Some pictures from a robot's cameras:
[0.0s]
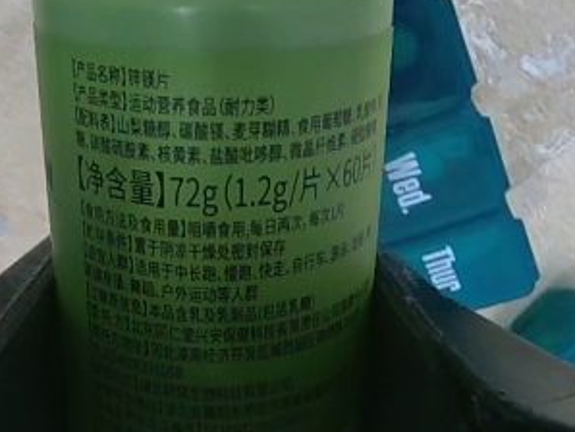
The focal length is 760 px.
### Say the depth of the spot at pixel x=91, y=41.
About 8.7 centimetres.

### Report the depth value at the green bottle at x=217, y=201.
About 9.2 centimetres.

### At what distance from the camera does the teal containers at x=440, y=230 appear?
About 17.6 centimetres.

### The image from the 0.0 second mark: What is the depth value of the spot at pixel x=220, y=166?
About 9.0 centimetres.

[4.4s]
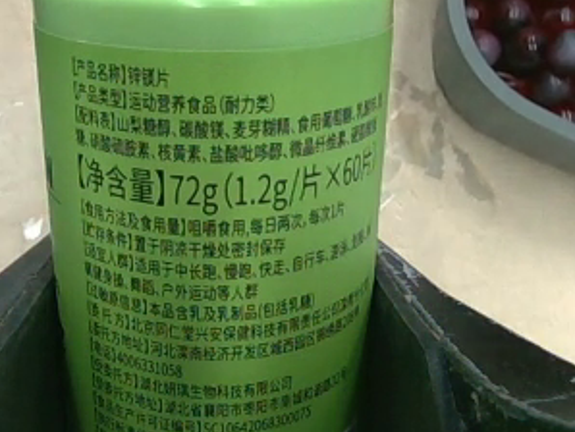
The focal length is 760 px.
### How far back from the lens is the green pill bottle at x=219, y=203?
About 9.2 centimetres.

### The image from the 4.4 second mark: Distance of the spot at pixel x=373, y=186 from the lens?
About 10.7 centimetres.

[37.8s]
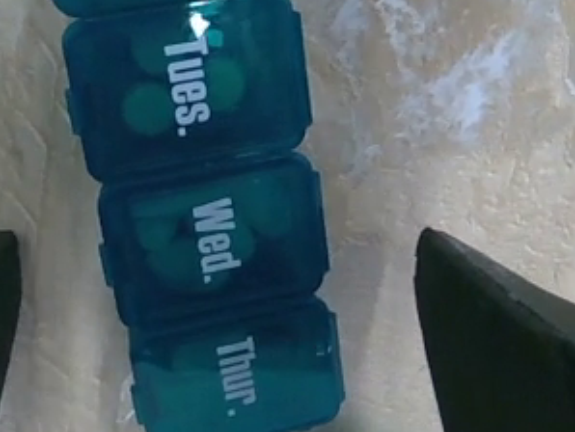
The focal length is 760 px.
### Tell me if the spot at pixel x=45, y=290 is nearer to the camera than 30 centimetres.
Yep.

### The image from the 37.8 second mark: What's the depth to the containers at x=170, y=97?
About 12.4 centimetres.

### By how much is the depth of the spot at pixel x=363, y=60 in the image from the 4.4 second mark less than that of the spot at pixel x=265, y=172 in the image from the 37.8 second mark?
4.0 centimetres.

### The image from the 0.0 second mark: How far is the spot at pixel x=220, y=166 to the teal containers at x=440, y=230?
About 9.6 centimetres.

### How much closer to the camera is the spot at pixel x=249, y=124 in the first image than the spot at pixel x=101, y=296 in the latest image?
6.9 centimetres.

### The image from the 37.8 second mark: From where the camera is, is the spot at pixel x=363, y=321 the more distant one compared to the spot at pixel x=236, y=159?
Yep.

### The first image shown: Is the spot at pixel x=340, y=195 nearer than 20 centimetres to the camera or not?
Yep.

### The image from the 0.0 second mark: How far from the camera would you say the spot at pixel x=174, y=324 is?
About 9.8 centimetres.

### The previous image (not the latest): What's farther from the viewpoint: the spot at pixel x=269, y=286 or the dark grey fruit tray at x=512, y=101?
The dark grey fruit tray at x=512, y=101.

